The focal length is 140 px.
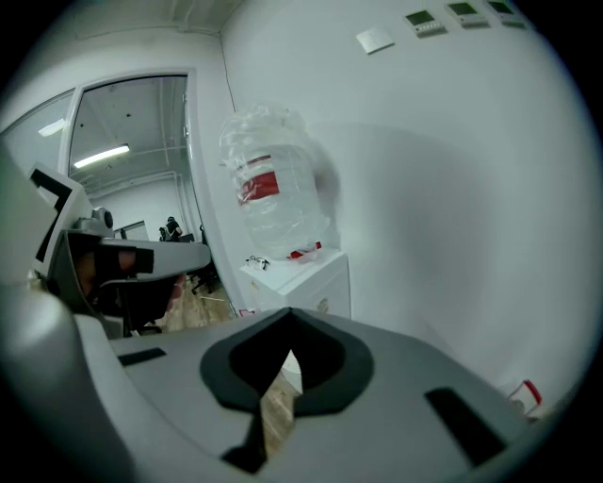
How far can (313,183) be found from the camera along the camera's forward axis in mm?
387

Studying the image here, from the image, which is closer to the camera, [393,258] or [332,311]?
[393,258]

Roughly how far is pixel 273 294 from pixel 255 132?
0.399 meters

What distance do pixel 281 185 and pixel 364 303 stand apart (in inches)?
18.86

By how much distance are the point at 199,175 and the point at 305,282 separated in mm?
908

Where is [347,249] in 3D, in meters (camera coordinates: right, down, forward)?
(0.160, 0.031, 0.465)

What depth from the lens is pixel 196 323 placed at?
51.19 inches

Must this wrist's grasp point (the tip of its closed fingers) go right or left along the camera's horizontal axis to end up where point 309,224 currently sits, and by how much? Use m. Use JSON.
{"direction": "right", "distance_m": 0.033}

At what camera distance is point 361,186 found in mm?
369

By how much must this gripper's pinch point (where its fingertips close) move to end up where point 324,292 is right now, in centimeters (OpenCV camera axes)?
(8.0, 10.1, 29.4)

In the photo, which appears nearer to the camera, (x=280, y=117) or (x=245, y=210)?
(x=280, y=117)

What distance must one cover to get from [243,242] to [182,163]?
13.943 ft

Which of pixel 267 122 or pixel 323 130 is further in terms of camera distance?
pixel 323 130

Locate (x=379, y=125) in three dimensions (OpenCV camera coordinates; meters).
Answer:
(0.202, -0.290, 0.276)

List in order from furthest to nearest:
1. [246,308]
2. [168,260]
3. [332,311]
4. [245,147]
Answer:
1. [246,308]
2. [332,311]
3. [245,147]
4. [168,260]

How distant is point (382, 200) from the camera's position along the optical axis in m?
0.339

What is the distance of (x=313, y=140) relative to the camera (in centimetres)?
42.5

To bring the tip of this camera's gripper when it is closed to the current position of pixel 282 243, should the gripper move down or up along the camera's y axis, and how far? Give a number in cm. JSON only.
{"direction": "up", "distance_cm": 4.4}

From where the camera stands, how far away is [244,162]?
1.045ft

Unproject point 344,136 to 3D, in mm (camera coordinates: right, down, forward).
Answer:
(129, -301, 348)

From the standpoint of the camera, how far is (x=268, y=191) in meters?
0.330

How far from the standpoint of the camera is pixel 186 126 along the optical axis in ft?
2.166

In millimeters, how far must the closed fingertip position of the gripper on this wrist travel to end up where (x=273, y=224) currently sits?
274

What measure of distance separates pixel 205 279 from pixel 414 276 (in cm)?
289.7

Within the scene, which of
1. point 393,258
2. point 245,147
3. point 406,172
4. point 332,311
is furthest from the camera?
point 332,311

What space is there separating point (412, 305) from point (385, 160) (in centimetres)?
41.3

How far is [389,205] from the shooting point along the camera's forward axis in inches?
12.97
